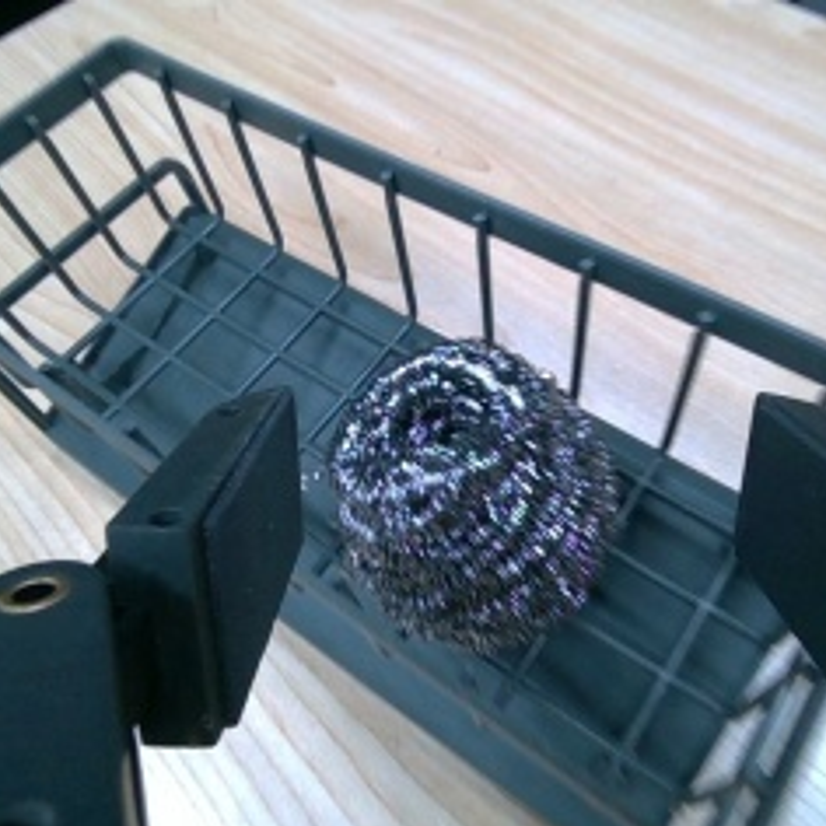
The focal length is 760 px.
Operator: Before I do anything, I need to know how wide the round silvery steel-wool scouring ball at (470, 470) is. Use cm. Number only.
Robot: 5.3
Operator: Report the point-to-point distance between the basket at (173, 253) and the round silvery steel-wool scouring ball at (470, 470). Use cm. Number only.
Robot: 17.3
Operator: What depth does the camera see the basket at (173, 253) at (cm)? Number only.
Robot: 26.2
